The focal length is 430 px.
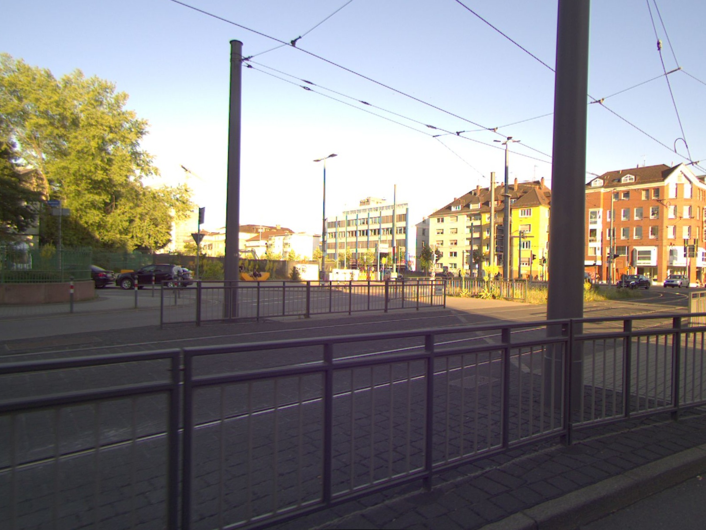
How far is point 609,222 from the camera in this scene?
77938 mm

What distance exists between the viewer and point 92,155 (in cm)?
4606

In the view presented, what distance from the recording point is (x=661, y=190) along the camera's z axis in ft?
238

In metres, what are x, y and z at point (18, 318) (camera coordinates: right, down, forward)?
(-8.09, 1.25, 10.77)

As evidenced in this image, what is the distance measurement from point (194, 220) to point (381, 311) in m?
9.65

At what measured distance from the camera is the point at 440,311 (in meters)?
13.1

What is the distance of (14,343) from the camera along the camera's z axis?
7066mm

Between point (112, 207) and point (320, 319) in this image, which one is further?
point (112, 207)

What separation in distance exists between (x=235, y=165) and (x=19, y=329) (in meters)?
5.52

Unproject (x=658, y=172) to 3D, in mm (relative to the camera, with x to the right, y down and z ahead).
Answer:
(53054, -15401, 74025)

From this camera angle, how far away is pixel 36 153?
47.6 m

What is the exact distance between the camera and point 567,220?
4.24 meters

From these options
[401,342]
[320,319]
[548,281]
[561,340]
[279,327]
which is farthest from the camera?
[320,319]

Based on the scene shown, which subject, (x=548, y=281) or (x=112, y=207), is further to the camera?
(x=112, y=207)

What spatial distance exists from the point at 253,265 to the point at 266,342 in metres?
43.1

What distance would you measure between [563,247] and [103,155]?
5709 cm

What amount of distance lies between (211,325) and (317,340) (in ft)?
9.46

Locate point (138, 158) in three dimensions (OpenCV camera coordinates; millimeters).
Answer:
(-27166, -12946, 56140)

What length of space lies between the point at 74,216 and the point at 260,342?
51100 millimetres

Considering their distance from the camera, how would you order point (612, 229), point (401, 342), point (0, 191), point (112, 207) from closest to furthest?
point (401, 342), point (0, 191), point (112, 207), point (612, 229)

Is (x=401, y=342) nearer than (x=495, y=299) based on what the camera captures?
Yes

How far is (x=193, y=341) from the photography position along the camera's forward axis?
7.51 metres

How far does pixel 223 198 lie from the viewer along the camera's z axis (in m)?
10.3
